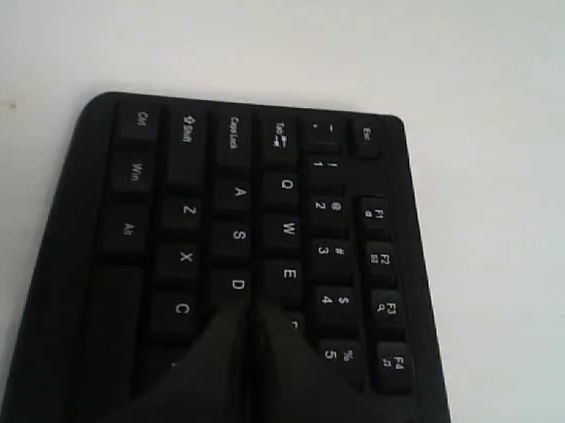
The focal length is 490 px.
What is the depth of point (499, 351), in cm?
20.2
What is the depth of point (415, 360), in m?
0.175
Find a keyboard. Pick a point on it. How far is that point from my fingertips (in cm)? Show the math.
Where the fingertips would meet: at (249, 358), depth ≈ 12.0 cm
Keyboard: at (194, 205), depth ≈ 18.8 cm
Ahead = object depth − fingertip depth = 18.8 − 12.0 = 6.8 cm
Right of the fingertips ≈ -2.0 cm
Down from the fingertips ≈ -3.9 cm
Total distance = √(ahead² + right² + down²) = √(6.8² + (-2.0)² + (-3.9)²) = 8.1 cm
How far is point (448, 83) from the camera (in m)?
0.264
